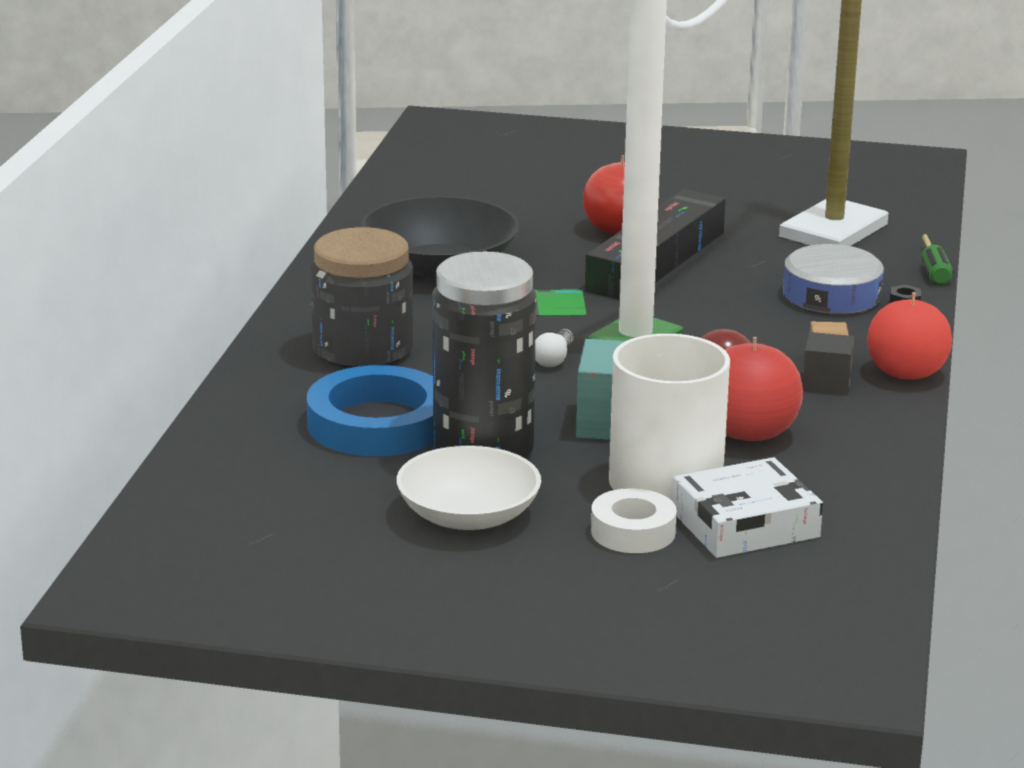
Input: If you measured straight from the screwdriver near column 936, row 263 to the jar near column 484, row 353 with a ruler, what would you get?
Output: Approximately 55 centimeters
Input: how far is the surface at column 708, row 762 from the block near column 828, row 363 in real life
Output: Approximately 124 centimeters
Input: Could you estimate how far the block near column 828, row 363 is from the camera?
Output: Approximately 185 centimeters
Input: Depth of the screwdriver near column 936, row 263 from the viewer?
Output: Approximately 205 centimeters
